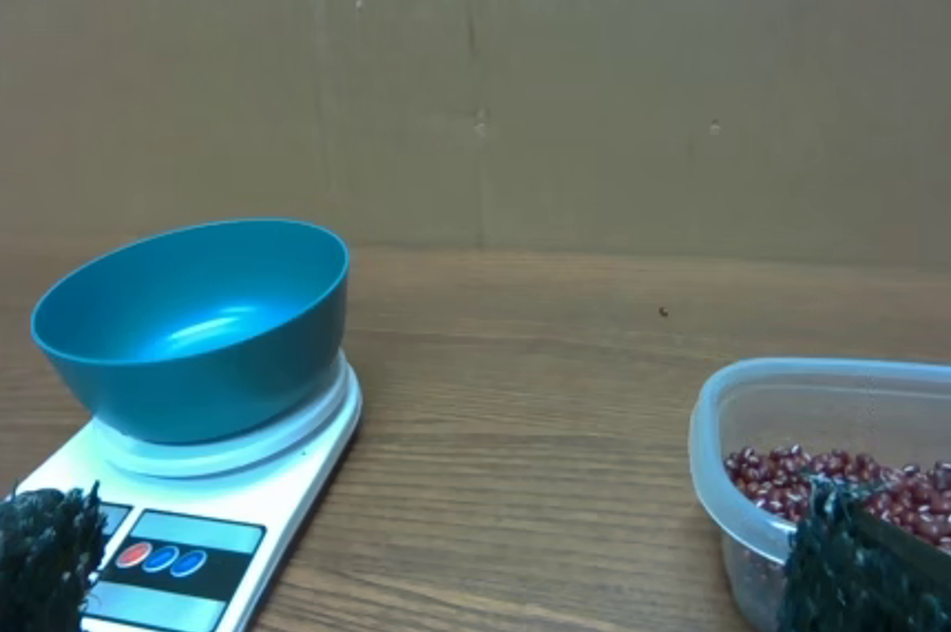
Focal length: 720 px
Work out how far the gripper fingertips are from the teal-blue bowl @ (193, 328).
39.7cm
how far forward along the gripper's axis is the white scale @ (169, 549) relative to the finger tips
16.8cm
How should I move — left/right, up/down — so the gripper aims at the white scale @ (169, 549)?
Left 12.8cm, down 18.0cm
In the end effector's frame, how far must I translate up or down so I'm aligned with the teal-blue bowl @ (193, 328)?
Down 15.4cm
